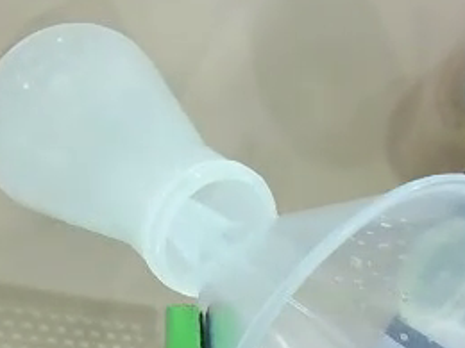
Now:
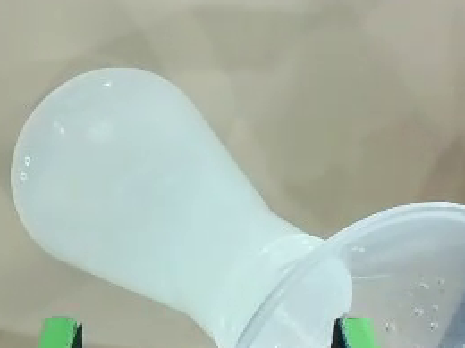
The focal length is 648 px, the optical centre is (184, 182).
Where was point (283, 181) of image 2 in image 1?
[238, 136]
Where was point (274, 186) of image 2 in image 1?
[229, 141]
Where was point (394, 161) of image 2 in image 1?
[348, 121]
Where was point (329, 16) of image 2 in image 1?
out of view
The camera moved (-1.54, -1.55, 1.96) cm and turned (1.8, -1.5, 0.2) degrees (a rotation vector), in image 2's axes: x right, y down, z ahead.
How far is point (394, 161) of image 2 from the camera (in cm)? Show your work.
Match in image 1: (348, 121)
Lens distortion: too large to triangulate
Depth by eye ≈ 42.9 cm
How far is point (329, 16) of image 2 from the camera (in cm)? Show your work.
Match in image 1: out of view, so can't triangulate
Depth by eye ≈ 36.9 cm
